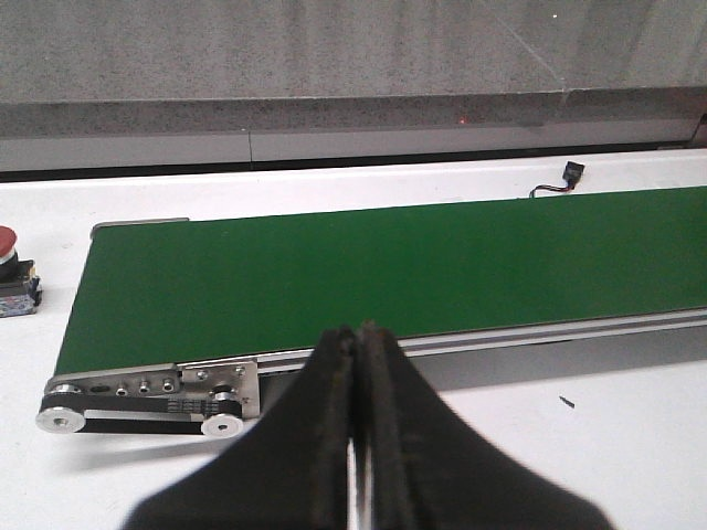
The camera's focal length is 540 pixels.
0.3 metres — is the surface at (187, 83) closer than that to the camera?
No.
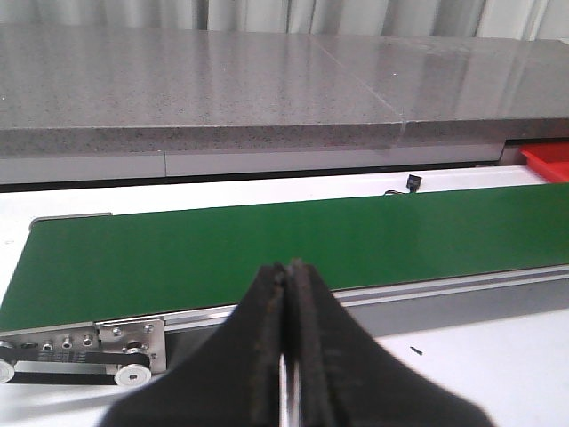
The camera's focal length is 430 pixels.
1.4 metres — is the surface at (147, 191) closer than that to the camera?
Yes.
